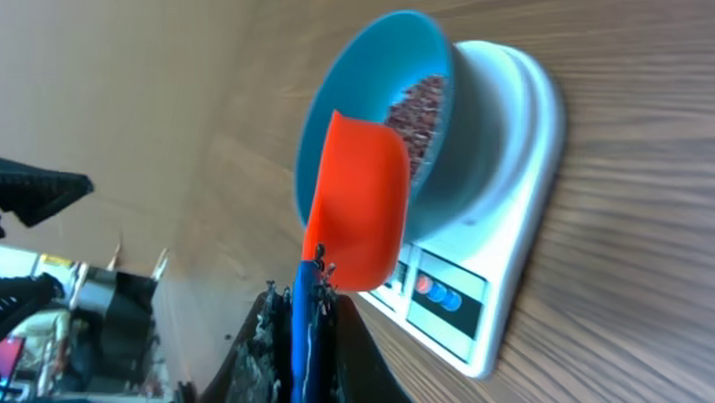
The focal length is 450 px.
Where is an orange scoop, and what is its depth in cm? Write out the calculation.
Location: (360, 194)
Edge pixels: (316, 196), (404, 214)
Size in the image = sqrt((404 - 316)^2 + (214 - 196)^2) = 90 px
Real size ≈ 3.0 cm
Depth = focal length * real size / size in the image = 450 * 3.0 / 90 = 15.0 cm
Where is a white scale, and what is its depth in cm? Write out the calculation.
Location: (447, 293)
Edge pixels: (422, 342), (531, 58)
Size in the image = sqrt((531 - 422)^2 + (342 - 58)^2) = 304 px
Real size ≈ 20.9 cm
Depth = focal length * real size / size in the image = 450 * 20.9 / 304 = 30.9 cm
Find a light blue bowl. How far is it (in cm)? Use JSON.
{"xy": [400, 51], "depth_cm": 34.4}
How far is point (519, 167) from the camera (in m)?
0.274
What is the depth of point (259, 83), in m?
0.855
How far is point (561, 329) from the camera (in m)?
0.251
